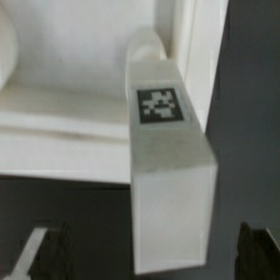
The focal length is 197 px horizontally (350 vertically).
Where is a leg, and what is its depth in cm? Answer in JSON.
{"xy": [170, 163], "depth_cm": 6.8}
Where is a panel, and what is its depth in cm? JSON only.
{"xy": [63, 113], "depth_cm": 14.8}
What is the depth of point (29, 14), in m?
0.15
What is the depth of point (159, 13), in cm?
15.3
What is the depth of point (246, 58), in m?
0.17
